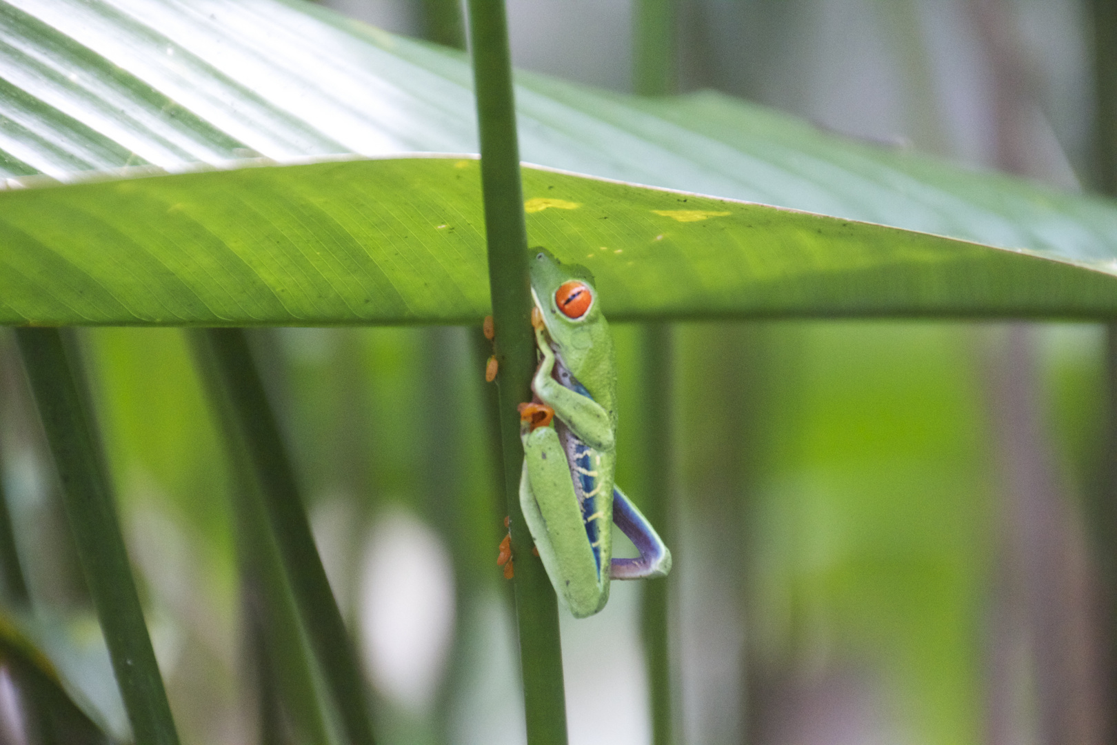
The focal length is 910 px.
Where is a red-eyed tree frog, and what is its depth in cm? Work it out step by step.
Pixel: (576, 445)
Edge pixels: (546, 252), (594, 613)
Apparent span = √((594 − 546)² + (613 − 252)²) = 364 px
Actual span ≈ 5.2 cm
Depth = focal length × actual span ÷ apparent span = 910 × 5.2 ÷ 364 = 13.0 cm
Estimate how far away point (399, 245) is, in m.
0.110
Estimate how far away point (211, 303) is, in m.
0.109
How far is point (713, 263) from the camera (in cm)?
12.5
